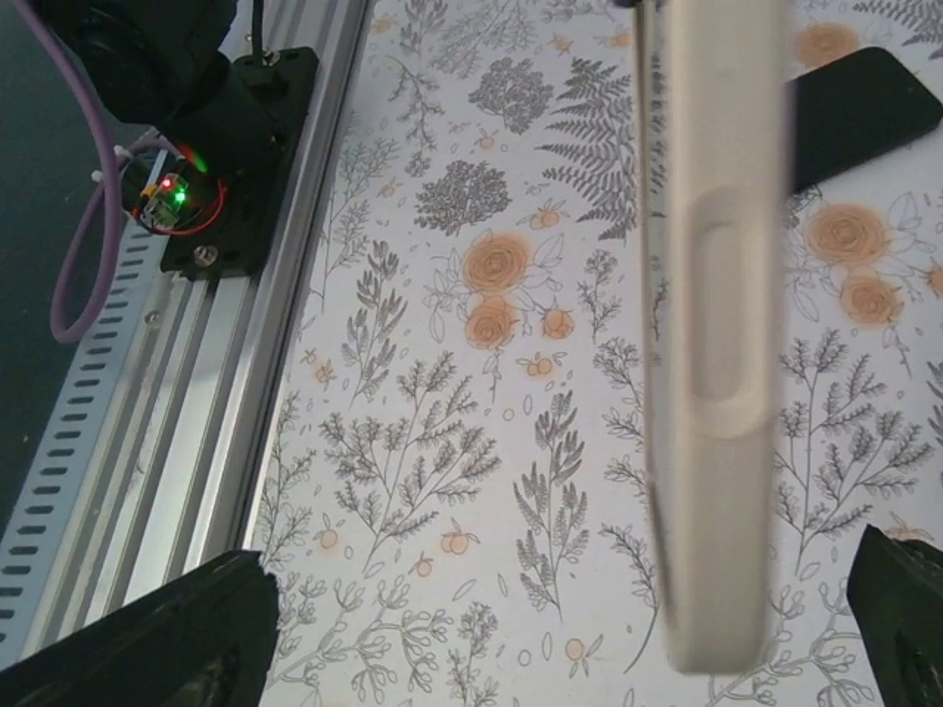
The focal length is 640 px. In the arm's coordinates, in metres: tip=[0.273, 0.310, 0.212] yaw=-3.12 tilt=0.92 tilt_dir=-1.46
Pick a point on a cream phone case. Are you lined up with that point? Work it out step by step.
Cream phone case: pixel (710, 368)
Spot straight below the gripper: (640, 647)
Offset right in the image ≈ 0.019 m
Offset up in the image ≈ 0.017 m
Image right, in the arm's axes = (cos(yaw), sin(yaw)) = (cos(-3.12), sin(-3.12)) = (-1.000, -0.022)
Image up, in the arm's axes = (-sin(yaw), cos(yaw)) = (0.022, -1.000)
Move = offset right × image right + offset up × image up = 0.019 × (-1.000, -0.022) + 0.017 × (0.022, -1.000) = (-0.019, -0.017) m
Target = tip + move = (0.273, 0.310) + (-0.019, -0.017) = (0.254, 0.293) m
Length of the move = √((-0.019)² + (-0.017)²) = 0.025 m
Lined up (within 0.02 m)? 0.025 ≥ 0.02, so no
